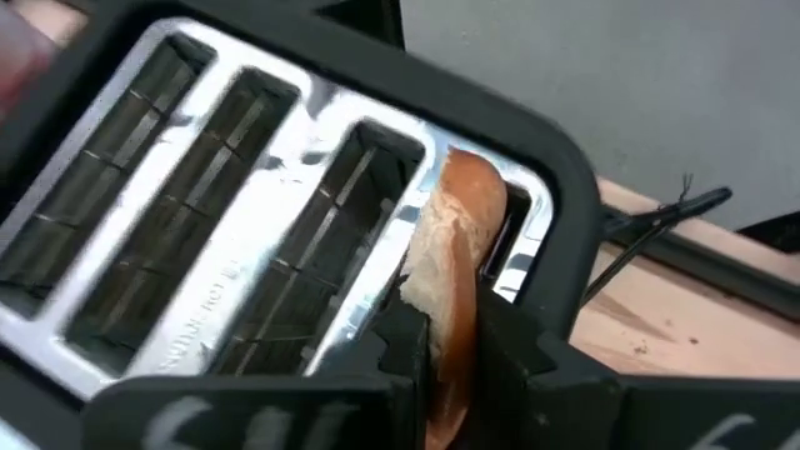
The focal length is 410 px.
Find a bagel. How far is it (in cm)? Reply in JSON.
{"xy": [453, 288], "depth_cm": 8.2}
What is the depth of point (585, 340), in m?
0.274
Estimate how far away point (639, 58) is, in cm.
128.6
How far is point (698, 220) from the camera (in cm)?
27.3
